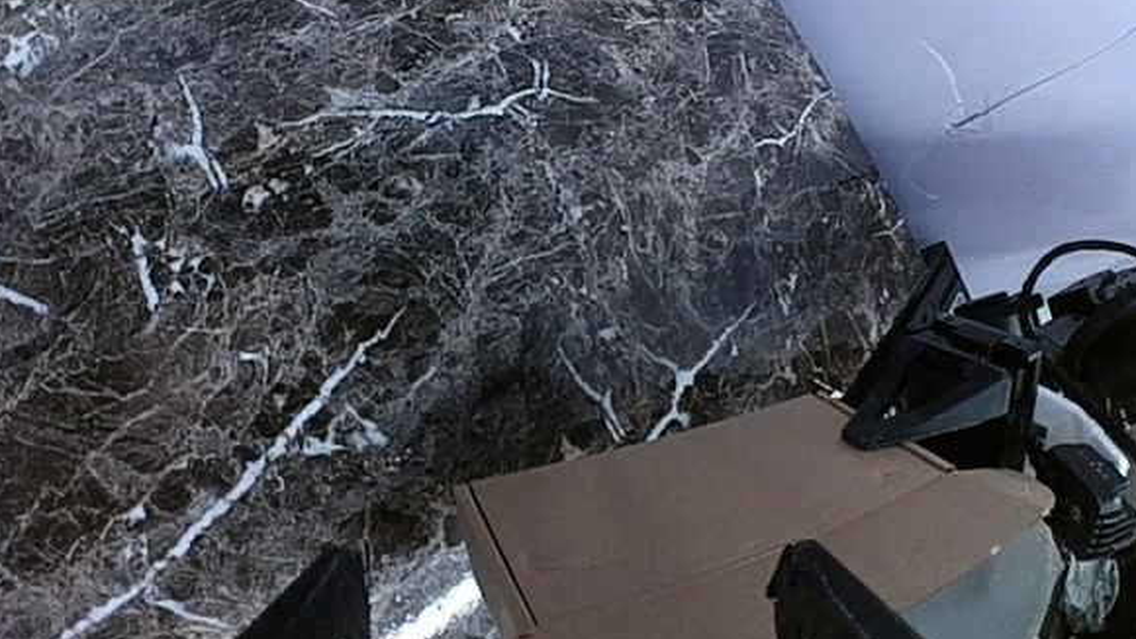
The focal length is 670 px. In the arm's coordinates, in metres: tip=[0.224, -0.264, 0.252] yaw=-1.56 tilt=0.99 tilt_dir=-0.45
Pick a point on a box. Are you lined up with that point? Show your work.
Box: pixel (623, 563)
Where the gripper would land if lowered straight down: (290, 526)
Gap right in the picture ≈ 0.075 m
Gap up in the picture ≈ -0.006 m
Picture right, in the arm's axes = (cos(yaw), sin(yaw)) = (cos(-1.56), sin(-1.56)) = (0.011, -1.000)
Picture up, in the arm's axes = (-sin(yaw), cos(yaw)) = (1.000, 0.011)
Move = gap right × picture right + gap up × picture up = 0.075 × (0.011, -1.000) + (-0.006) × (1.000, 0.011) = (-0.005, -0.075) m
Target = tip + move = (0.224, -0.264) + (-0.005, -0.075) = (0.219, -0.339) m
Distance to move = √((-0.005)² + (-0.075)²) = 0.075 m
Lined up (within 0.02 m)? 0.075 ≥ 0.02, so no
